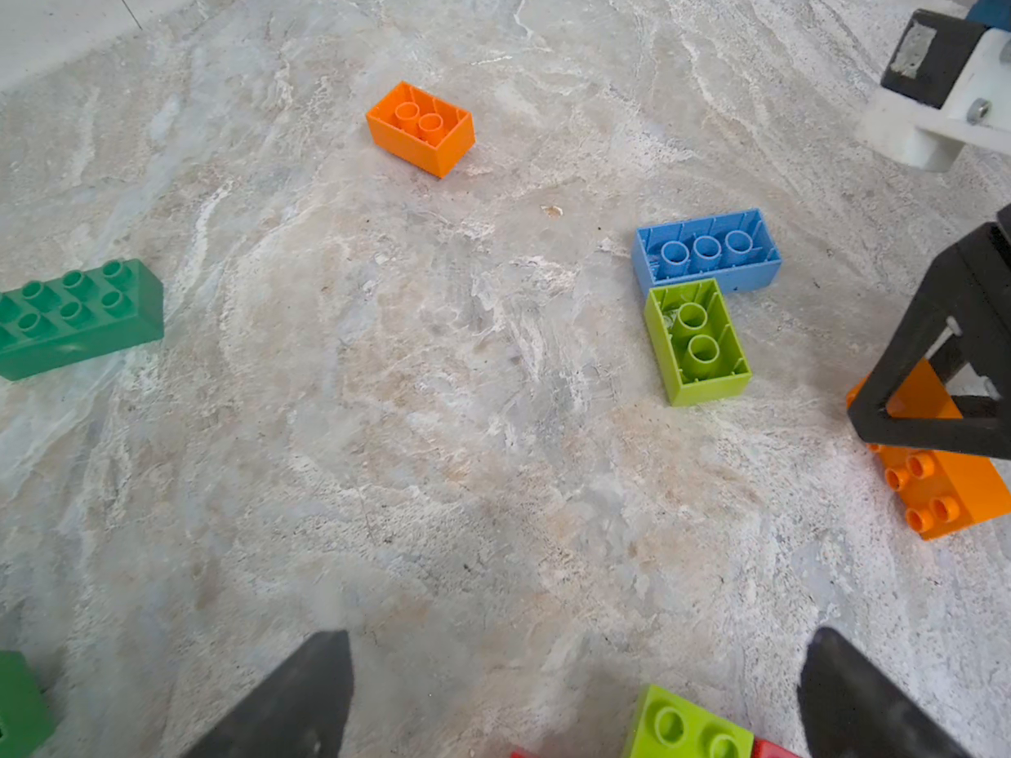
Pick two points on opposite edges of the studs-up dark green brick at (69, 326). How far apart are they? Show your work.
Actual size ≈ 3.7 cm
Edges: (57, 279), (78, 361)
Apparent size = √((78 - 57)² + (361 - 279)²) = 85 px
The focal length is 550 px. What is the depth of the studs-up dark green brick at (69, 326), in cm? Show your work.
Depth = focal length · actual size / apparent size = 550 · 3.7 / 85 = 23.9 cm
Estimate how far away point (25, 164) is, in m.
0.300
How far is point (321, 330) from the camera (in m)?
0.255
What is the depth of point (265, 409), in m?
0.236
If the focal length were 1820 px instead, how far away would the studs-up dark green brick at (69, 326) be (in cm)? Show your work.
Depth = focal length · actual size / apparent size = 1820 · 3.7 / 85 = 79.2 cm
